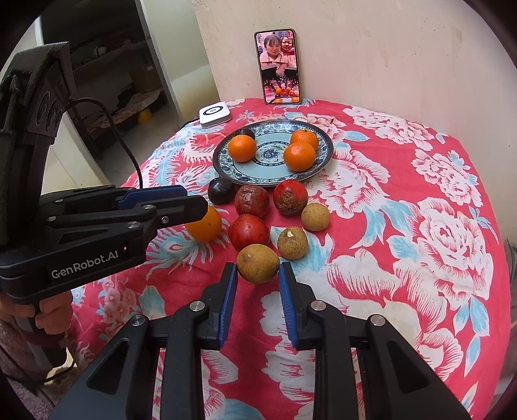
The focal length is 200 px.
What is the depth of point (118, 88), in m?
2.11
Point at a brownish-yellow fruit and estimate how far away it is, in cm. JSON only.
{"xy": [293, 244], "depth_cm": 14.1}
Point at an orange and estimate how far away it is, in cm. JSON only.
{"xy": [203, 231], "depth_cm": 15.8}
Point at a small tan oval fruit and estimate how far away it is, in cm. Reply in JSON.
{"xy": [257, 261], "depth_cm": 11.5}
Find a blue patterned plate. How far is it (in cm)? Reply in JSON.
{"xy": [266, 169], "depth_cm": 22.3}
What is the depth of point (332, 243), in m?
0.15
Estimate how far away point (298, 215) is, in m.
0.18
